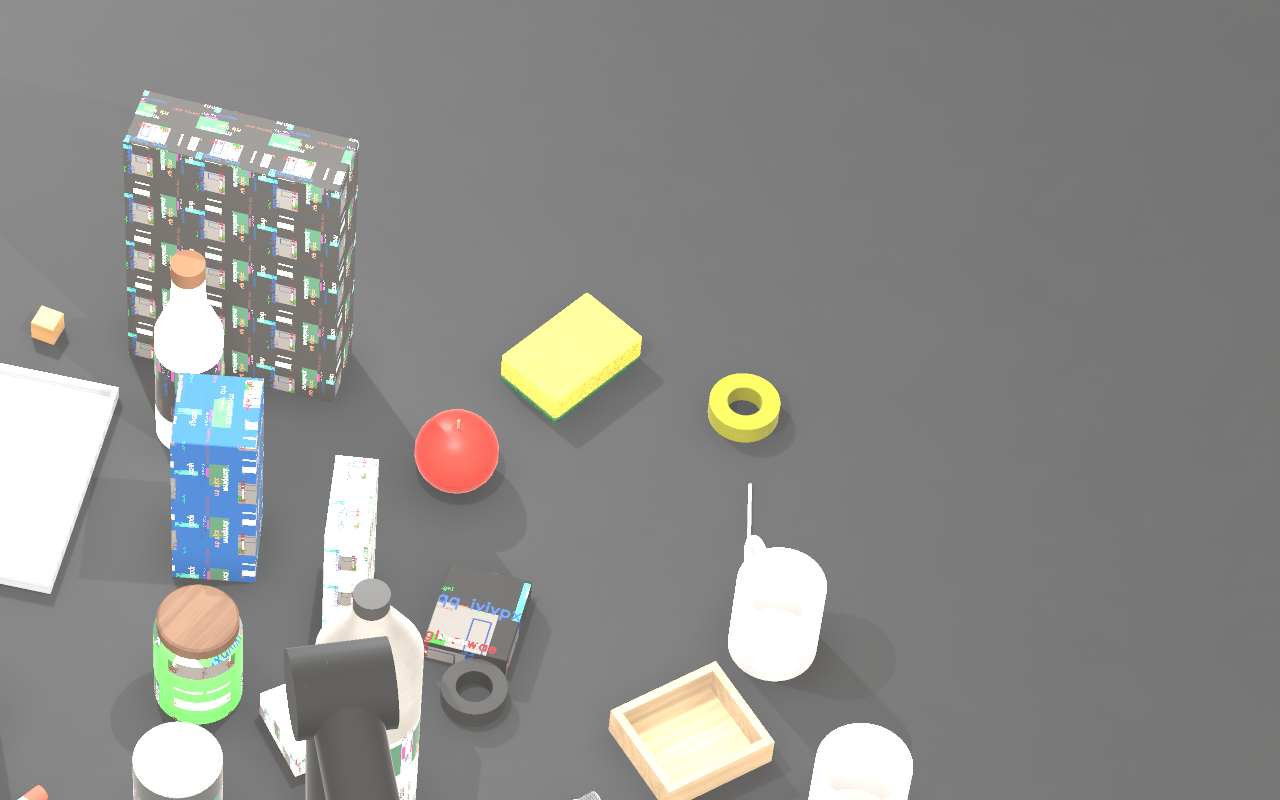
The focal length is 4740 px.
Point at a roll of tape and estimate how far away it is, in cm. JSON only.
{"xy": [746, 392], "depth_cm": 428.3}
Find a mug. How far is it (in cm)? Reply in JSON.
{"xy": [776, 612], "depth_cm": 414.6}
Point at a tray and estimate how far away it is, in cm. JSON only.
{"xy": [691, 735], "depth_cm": 406.2}
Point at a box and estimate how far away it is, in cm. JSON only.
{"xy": [217, 477], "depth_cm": 401.2}
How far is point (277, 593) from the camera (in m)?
4.127
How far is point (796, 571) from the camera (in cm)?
409.9
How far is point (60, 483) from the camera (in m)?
4.179
